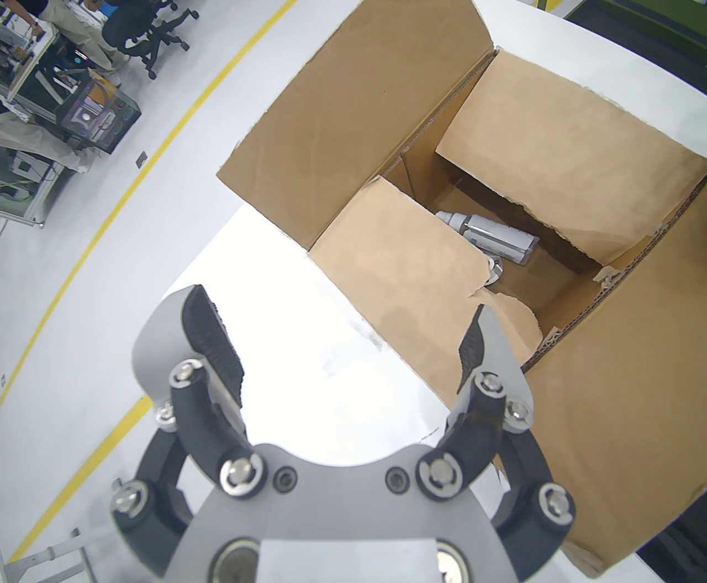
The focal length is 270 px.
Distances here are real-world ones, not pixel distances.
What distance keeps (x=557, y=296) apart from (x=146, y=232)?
7.123 feet

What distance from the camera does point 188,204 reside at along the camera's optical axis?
5.334ft

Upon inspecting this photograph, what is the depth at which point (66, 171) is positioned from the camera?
2436 mm

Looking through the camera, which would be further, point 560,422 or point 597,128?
point 597,128

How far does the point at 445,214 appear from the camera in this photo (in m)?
0.391

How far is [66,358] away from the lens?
6.034 ft

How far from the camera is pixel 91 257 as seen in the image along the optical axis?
6.352 ft

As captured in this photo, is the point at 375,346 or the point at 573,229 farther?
the point at 375,346

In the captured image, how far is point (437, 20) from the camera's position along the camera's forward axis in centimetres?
24.3

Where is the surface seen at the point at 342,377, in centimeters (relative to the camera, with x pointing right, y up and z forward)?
(-0.2, -13.8, 43.9)

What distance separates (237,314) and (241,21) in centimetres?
250.3

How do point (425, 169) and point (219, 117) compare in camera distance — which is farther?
point (219, 117)

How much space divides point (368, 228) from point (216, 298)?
0.429m

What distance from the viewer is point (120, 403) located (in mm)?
1534

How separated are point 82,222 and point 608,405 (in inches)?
123.80

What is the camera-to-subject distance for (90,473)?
1538 millimetres

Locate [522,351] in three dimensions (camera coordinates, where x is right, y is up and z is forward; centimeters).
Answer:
(14.7, -4.7, 21.2)

